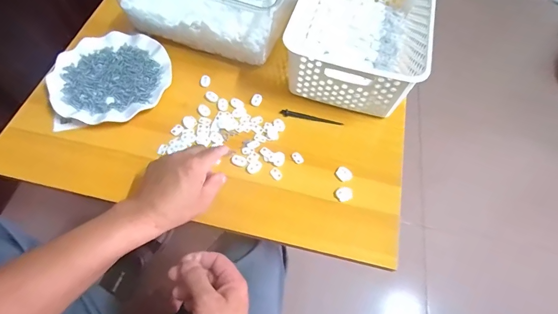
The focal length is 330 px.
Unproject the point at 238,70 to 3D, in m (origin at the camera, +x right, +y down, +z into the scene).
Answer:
(-0.071, -0.150, 0.578)

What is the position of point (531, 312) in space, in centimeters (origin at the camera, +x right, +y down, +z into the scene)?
(64.7, 40.0, 85.0)

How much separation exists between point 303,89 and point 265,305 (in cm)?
34.4

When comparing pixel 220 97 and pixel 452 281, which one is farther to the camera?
pixel 452 281

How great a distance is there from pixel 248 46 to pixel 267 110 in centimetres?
10.8

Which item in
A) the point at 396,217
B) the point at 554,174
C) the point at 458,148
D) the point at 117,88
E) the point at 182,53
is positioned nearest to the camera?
the point at 396,217

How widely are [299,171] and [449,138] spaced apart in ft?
3.23

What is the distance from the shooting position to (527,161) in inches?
40.66

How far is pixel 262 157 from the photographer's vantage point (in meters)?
0.50

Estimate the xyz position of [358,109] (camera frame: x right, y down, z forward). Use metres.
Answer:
(0.127, -0.076, 0.534)

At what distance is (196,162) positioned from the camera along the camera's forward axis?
1.329 feet

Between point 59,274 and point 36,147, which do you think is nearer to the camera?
point 59,274

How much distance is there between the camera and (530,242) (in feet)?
3.03

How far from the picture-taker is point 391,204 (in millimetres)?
465

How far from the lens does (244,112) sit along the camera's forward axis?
0.53 metres

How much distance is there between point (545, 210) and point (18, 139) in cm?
122.2

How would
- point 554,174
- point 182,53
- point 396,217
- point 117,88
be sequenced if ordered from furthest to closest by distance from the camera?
point 554,174 > point 182,53 > point 117,88 > point 396,217

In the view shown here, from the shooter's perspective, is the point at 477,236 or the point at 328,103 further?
the point at 477,236

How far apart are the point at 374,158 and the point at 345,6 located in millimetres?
337

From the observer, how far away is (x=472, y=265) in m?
1.02

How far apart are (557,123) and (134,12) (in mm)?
1518

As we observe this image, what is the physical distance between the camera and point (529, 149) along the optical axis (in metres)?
1.05

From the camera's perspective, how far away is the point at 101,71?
53.5 centimetres
